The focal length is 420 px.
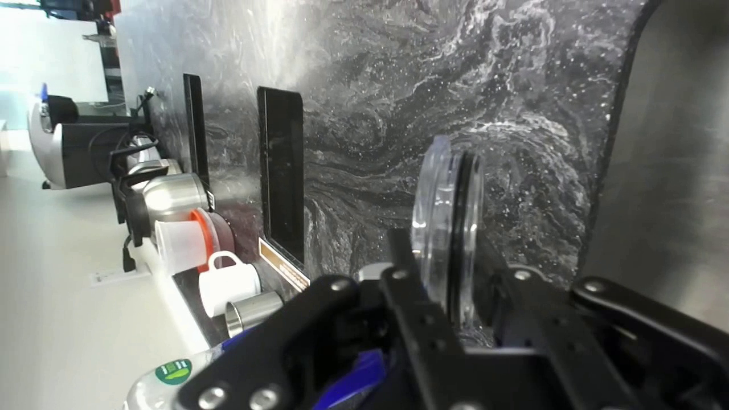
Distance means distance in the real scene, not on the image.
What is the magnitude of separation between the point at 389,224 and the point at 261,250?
390 mm

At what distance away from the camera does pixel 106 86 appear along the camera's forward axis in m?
4.234

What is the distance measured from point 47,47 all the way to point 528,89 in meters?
5.084

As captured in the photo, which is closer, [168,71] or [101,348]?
[101,348]

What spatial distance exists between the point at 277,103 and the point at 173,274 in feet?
1.632

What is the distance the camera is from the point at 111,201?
4.457 feet

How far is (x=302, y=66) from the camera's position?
500mm

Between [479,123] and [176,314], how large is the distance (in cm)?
73.4

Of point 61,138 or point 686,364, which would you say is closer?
point 686,364

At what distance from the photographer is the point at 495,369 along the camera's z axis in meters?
0.090

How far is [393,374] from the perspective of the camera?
0.296 ft

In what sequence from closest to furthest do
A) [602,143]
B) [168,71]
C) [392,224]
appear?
1. [602,143]
2. [392,224]
3. [168,71]

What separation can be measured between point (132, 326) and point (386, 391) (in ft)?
2.738

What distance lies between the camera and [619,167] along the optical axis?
0.249 meters

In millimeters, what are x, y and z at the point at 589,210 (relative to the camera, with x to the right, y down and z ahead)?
(132, 2, 245)

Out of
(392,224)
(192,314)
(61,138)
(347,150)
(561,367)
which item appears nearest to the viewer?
(561,367)

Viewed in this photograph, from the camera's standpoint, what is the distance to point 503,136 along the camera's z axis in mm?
284

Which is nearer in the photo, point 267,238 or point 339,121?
point 339,121

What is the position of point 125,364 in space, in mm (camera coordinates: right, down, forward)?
(-391, 258, 685)

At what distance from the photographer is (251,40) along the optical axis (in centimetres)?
61.3

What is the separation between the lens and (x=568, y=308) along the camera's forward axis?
0.336 ft

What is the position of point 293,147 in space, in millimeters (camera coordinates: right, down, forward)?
(-98, -81, 577)

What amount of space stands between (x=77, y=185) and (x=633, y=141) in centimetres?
150.2
